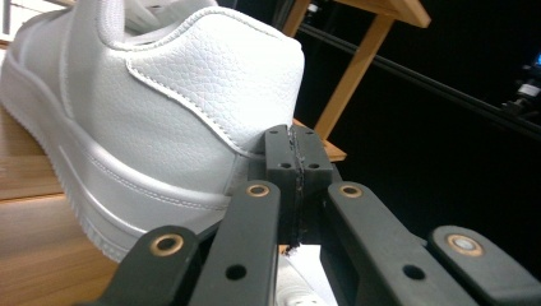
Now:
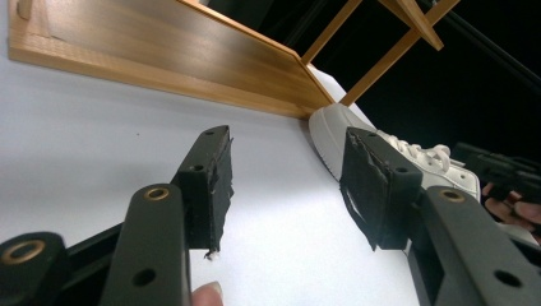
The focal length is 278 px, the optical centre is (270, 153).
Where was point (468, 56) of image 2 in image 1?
[407, 93]
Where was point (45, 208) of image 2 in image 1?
out of view
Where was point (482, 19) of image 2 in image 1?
[406, 57]
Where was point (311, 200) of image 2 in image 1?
out of view
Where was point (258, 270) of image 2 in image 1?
out of view
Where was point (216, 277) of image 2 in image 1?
out of view
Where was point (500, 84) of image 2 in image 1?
[446, 113]
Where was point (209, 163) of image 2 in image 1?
on the gripper
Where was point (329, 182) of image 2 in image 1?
out of view
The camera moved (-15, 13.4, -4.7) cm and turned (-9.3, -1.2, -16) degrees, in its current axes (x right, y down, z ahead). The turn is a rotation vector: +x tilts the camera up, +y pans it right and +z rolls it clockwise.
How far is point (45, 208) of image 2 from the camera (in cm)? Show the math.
Match in image 1: out of view, so can't triangulate
Depth ~ 13.0 cm
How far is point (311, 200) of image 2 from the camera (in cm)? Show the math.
Match in image 1: out of view, so can't triangulate
Depth ~ 27.5 cm
